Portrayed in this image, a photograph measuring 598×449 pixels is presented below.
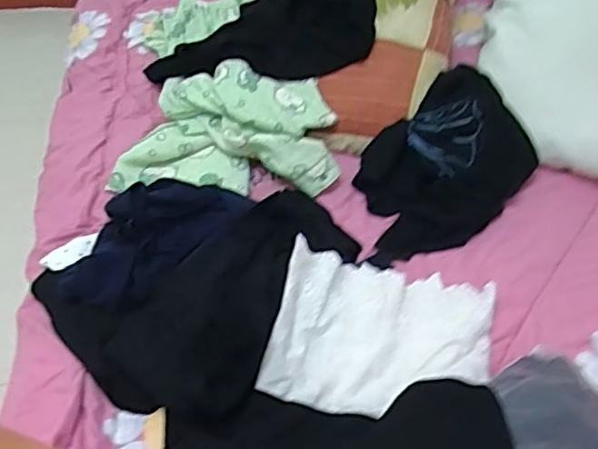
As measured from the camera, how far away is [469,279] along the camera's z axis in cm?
87.0

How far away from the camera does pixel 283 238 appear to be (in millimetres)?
795

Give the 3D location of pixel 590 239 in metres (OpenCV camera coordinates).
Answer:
(0.431, 0.022, 0.908)

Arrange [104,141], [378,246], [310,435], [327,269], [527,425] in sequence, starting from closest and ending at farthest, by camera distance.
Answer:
[527,425], [310,435], [327,269], [378,246], [104,141]

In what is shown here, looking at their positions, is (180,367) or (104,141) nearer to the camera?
(180,367)

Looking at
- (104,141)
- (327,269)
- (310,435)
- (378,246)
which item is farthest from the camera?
(104,141)

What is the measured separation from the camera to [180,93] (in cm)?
97.7

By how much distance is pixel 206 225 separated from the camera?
0.802m

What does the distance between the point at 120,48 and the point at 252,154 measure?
38.1 centimetres

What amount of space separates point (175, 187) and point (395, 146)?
33.1 centimetres

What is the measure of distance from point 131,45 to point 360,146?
19.02 inches

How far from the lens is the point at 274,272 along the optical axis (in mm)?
763

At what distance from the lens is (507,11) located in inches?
40.29

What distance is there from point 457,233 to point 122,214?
18.77 inches

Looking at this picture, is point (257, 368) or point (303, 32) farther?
point (303, 32)

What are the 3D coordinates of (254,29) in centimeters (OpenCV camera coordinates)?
(-7.3, -32.2, 101.5)

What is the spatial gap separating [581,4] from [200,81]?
1.981 feet

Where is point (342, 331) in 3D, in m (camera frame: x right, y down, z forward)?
(0.055, 0.136, 0.779)

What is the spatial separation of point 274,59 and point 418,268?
39.5 centimetres

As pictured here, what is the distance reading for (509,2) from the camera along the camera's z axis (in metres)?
1.029

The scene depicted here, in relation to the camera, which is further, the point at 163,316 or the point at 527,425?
the point at 163,316

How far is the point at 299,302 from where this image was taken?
0.770 m

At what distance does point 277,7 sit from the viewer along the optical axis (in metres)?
1.028
